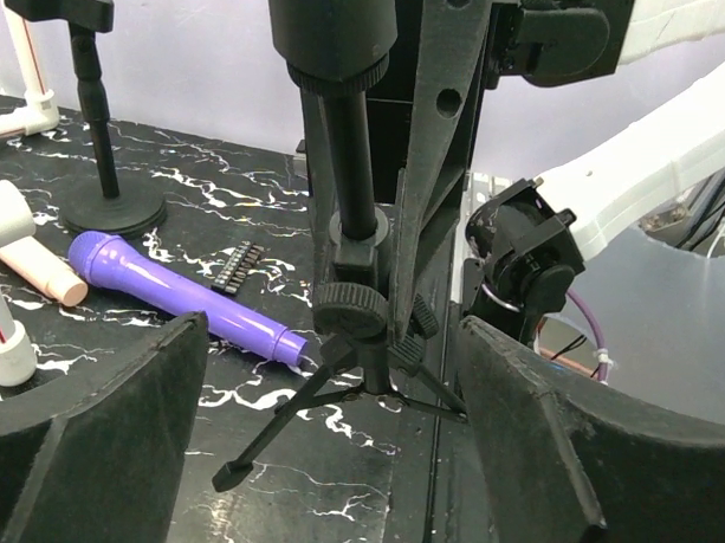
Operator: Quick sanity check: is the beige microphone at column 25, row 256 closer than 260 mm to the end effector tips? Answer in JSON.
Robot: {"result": false}
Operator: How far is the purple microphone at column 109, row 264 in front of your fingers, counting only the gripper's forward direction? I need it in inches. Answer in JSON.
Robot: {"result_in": 8.1}
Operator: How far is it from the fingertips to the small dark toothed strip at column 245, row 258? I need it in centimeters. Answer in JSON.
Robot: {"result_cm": 38.6}
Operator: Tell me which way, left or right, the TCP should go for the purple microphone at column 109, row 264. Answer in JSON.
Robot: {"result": "left"}
